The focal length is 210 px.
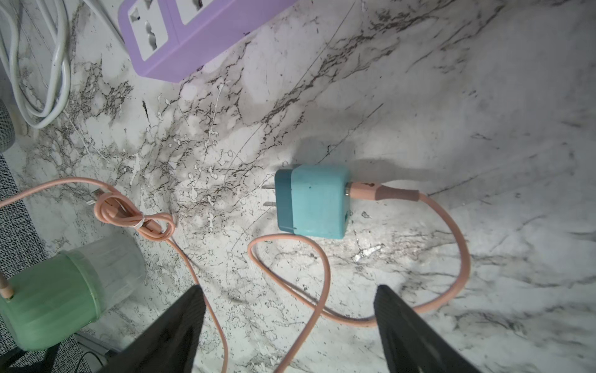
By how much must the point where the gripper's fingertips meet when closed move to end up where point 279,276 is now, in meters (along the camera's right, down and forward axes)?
(-0.011, 0.032, 0.098)

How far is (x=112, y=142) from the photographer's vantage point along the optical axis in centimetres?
26.6

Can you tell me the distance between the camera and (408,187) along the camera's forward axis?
0.130m

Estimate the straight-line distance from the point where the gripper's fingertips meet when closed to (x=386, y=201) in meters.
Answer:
0.085

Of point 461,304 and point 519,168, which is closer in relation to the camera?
point 519,168

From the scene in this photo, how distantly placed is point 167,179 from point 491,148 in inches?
10.81

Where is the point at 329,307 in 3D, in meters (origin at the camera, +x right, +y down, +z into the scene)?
(0.033, 0.100, 0.177)

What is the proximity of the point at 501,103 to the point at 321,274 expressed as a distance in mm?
151

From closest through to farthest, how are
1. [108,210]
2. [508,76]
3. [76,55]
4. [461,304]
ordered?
[508,76] → [461,304] → [108,210] → [76,55]

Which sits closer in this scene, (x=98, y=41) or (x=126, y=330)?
(x=98, y=41)

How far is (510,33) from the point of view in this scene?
3.82 inches

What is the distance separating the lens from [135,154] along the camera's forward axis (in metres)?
0.250

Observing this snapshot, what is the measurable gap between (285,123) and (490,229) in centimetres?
14.0

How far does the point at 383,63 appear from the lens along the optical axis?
4.74 inches

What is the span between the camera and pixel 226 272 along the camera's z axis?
22.5cm

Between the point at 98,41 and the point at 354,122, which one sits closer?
the point at 354,122

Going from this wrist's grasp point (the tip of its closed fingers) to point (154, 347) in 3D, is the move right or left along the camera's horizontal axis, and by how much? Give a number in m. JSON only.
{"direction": "left", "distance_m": 0.042}

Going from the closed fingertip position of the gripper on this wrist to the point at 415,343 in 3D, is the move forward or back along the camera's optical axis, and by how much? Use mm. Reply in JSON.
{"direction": "back", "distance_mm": 28}

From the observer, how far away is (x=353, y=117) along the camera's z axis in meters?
0.134

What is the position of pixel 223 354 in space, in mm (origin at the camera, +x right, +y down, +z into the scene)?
(-85, 205, 263)

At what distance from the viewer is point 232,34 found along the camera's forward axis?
5.70 inches

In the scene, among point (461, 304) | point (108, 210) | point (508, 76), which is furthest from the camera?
point (108, 210)

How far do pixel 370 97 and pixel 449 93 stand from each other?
4.0 centimetres

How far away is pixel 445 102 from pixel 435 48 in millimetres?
27

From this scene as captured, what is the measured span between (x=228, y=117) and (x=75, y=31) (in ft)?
0.805

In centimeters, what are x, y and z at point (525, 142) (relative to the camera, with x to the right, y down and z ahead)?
(11.7, -1.8, 10.3)

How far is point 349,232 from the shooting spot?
153 millimetres
